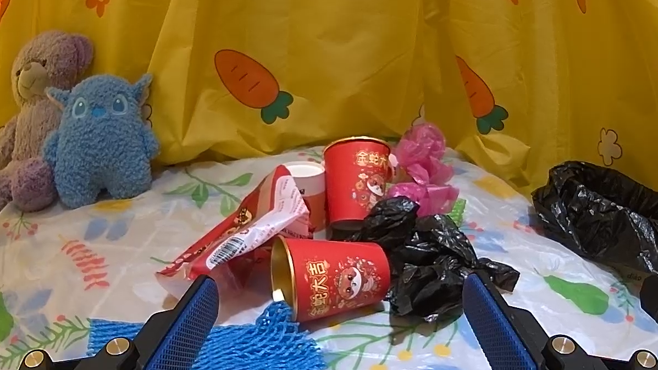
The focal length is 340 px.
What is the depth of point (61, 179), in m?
0.370
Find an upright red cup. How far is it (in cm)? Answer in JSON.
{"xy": [357, 180], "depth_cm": 32.4}
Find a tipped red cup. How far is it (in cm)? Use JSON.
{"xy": [331, 282], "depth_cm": 23.4}
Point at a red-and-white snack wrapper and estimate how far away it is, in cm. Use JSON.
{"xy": [241, 238], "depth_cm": 23.7}
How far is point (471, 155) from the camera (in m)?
0.615
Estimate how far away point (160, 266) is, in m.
0.301
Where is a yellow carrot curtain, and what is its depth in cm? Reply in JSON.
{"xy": [345, 4], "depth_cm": 48.0}
